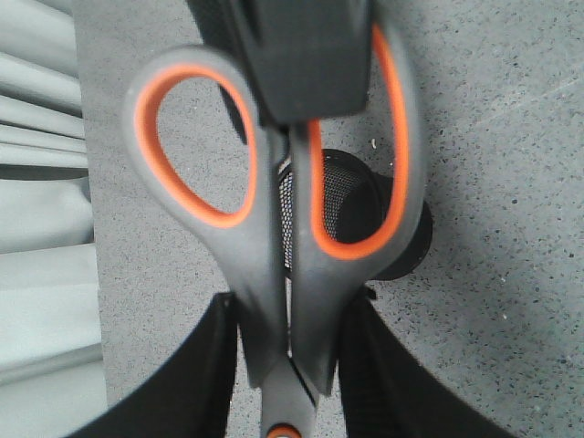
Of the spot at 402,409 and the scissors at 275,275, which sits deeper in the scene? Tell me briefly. the scissors at 275,275
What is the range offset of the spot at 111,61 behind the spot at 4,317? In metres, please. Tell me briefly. The spot at 111,61 is 0.145 metres farther back.
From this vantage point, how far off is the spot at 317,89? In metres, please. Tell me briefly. Estimated at 0.083 metres.
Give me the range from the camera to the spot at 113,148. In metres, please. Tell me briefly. About 0.589 metres from the camera.
